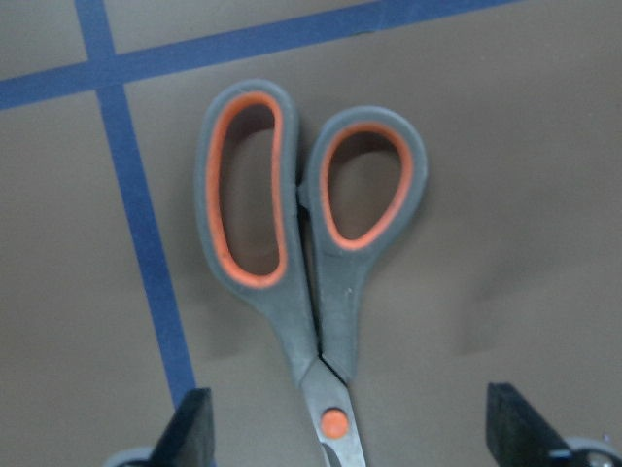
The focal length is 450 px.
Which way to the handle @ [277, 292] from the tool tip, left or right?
left

